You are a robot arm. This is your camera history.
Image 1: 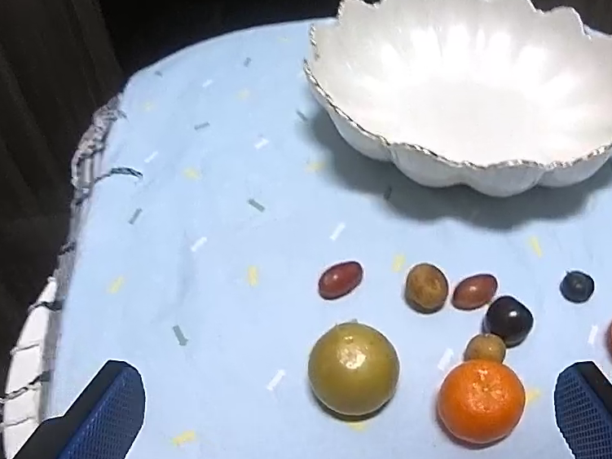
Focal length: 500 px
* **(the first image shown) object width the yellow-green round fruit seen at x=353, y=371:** 48 mm
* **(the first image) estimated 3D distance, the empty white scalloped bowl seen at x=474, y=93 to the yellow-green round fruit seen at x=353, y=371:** 306 mm
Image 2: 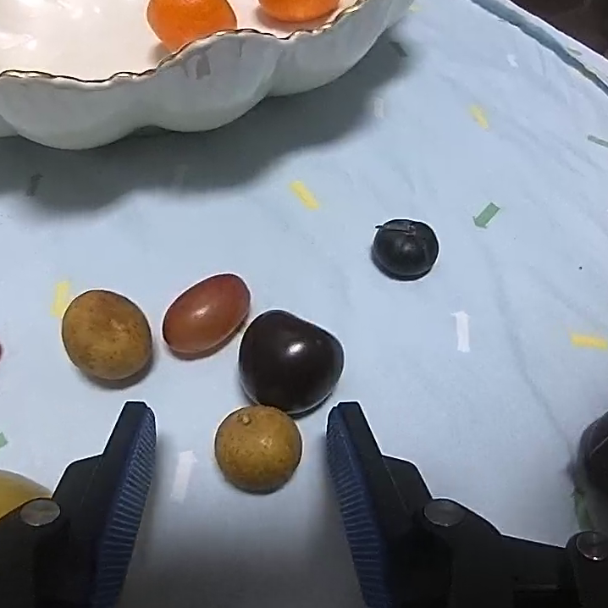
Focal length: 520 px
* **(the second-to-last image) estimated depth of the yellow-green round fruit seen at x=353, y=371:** 235 mm
